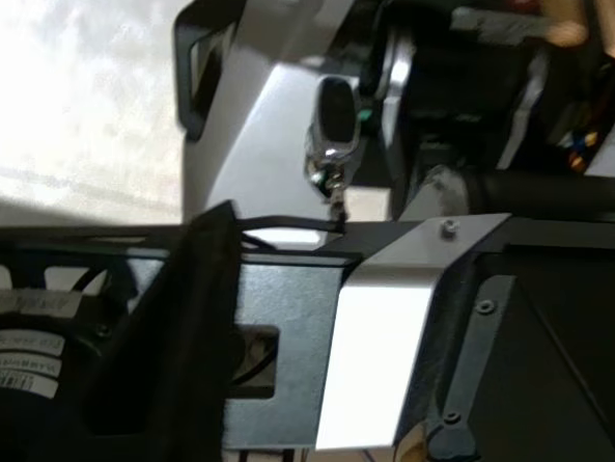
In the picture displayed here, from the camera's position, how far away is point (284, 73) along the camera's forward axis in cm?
63.0

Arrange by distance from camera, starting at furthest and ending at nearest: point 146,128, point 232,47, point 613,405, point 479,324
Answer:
point 146,128 > point 232,47 > point 479,324 > point 613,405

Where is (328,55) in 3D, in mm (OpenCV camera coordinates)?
(19, -168, 643)

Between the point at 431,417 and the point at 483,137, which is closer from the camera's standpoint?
the point at 431,417

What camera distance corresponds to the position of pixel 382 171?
80.4 centimetres

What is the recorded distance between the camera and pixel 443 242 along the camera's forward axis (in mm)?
383

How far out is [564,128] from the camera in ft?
2.488

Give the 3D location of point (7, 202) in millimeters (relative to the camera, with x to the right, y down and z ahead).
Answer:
(-469, -44, 1100)

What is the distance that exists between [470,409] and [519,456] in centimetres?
6.2

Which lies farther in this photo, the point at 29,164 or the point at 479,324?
the point at 29,164

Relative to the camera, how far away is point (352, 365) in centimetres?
38.6

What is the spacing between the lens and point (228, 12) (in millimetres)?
607

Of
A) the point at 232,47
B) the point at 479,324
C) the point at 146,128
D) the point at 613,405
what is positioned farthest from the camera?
the point at 146,128

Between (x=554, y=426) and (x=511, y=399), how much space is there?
0.045 m

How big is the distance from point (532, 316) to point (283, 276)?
5.29 inches

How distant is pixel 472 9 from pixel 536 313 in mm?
336

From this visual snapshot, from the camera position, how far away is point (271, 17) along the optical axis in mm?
590

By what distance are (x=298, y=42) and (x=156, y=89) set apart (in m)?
0.385

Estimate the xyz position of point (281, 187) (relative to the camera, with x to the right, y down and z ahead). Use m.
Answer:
(-0.029, -0.050, 0.754)

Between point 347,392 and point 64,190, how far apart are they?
2.642ft

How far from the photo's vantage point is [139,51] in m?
0.891

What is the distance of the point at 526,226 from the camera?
40.5 cm

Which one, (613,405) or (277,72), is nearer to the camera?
(613,405)
